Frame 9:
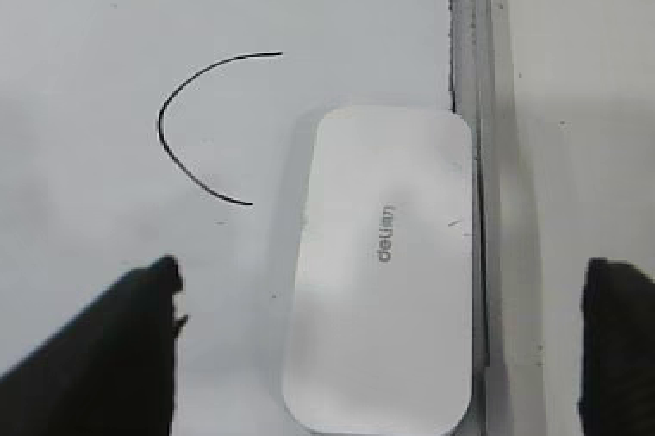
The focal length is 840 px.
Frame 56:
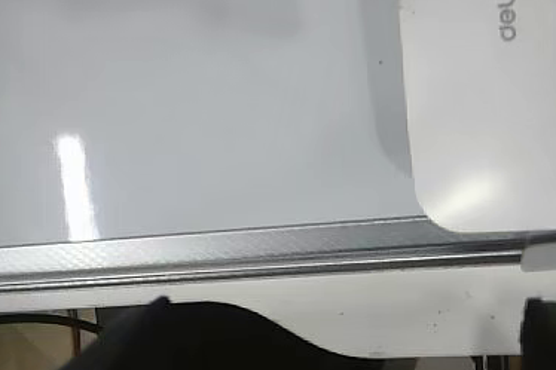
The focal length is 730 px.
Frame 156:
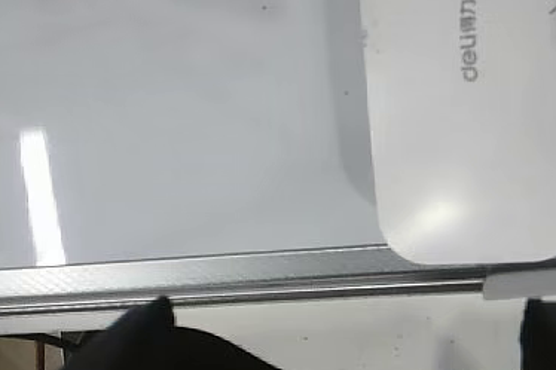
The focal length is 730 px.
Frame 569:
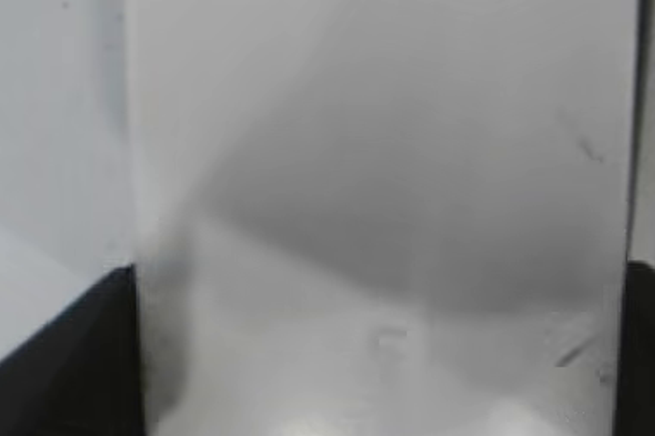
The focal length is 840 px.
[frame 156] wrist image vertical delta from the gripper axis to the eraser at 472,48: up 2.7 cm
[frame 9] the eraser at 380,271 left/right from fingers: right 0.4 cm
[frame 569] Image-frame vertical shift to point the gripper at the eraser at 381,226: up
